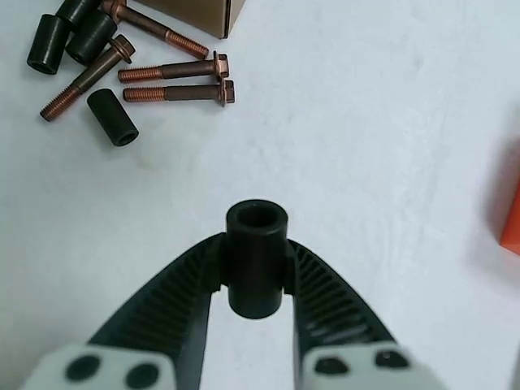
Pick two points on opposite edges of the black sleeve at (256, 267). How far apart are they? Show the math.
Physical size ≈ 4.4 cm
Edges: (253, 200), (259, 318)
Size in the image = sqrt((259 - 253)^2 + (318 - 200)^2) = 118 px
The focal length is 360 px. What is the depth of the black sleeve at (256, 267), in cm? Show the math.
Depth = focal length * physical size / size in the image = 360 * 4.4 / 118 = 13.4 cm
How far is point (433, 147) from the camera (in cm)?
27.6
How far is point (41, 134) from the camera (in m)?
0.241
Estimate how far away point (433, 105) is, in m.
0.281
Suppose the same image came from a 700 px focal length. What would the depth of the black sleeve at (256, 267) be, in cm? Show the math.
Depth = focal length * physical size / size in the image = 700 * 4.4 / 118 = 26.1 cm
